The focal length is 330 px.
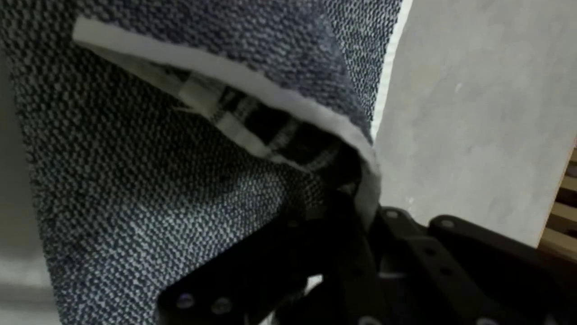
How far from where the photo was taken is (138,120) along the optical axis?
13.3cm

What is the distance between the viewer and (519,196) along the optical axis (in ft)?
1.283

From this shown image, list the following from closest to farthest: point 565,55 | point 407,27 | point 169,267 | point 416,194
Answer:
point 169,267, point 407,27, point 416,194, point 565,55

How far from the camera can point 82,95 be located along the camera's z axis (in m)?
0.123

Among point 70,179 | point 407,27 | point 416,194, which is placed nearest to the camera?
point 70,179

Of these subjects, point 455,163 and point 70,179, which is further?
point 455,163

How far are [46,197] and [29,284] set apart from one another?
8.2 centimetres

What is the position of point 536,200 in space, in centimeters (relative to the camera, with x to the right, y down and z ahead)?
(30.7, 4.5, 41.1)

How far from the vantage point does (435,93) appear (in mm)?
278

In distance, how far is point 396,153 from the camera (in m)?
0.277

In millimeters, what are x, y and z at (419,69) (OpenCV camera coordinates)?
(103, -75, 262)

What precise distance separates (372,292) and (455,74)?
0.857 feet

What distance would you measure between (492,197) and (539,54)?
15.2cm

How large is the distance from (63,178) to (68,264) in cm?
3.5

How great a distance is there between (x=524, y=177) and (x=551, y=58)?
131mm

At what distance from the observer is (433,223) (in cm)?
12.3

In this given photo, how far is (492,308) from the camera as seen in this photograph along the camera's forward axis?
0.073m

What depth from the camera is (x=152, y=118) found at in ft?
0.442

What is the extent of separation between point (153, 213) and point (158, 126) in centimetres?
3.7

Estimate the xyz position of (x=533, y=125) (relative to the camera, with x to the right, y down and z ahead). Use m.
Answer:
(0.265, -0.042, 0.359)

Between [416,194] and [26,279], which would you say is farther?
[416,194]

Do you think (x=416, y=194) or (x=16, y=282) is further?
(x=416, y=194)

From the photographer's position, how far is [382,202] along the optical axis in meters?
0.285
